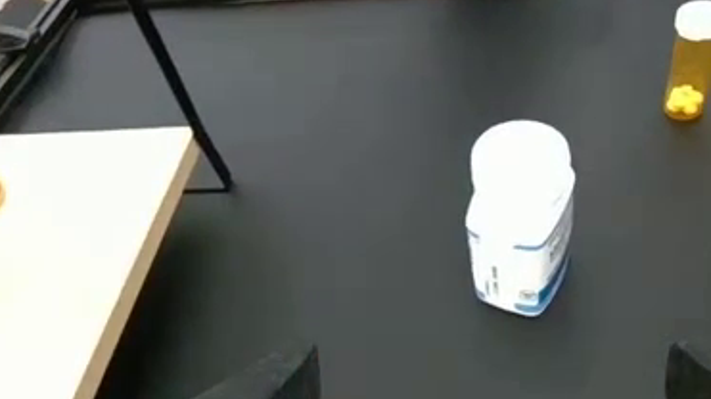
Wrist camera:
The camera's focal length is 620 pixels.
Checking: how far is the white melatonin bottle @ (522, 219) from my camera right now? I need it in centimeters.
About 25.3 centimeters

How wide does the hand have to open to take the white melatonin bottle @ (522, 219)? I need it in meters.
About 0.045 meters

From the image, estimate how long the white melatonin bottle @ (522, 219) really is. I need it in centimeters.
About 9.0 centimeters

